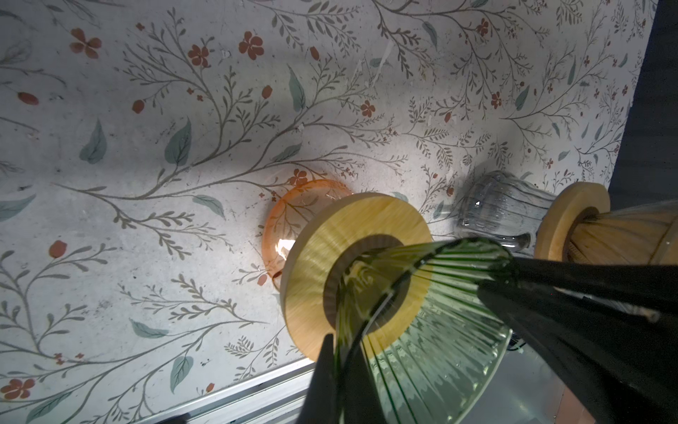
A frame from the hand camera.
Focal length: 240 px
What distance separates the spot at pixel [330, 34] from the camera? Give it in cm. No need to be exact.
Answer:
19 cm
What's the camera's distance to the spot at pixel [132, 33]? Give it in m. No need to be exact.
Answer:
0.15 m
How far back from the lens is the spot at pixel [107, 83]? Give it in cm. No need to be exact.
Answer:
15 cm
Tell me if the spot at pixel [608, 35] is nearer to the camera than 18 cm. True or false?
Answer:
False
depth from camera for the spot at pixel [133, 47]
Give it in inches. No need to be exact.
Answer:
6 in
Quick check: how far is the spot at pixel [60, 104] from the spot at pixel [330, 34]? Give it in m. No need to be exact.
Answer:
0.18 m
